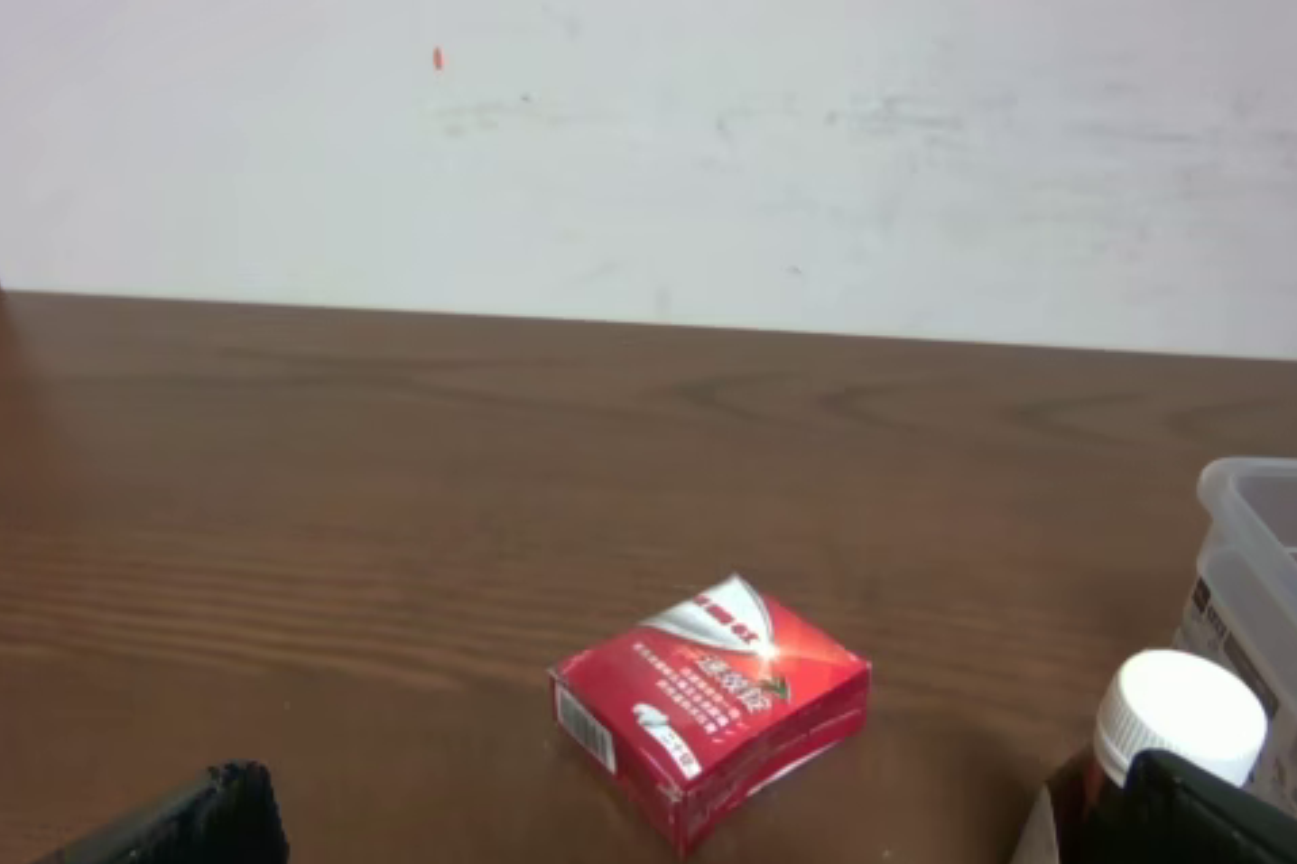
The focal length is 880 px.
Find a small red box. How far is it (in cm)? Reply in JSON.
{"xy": [705, 702], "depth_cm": 27.8}
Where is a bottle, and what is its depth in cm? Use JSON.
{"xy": [1179, 705], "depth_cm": 18.3}
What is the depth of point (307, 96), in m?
0.58
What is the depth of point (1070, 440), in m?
0.50
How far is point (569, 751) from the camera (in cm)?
30.8
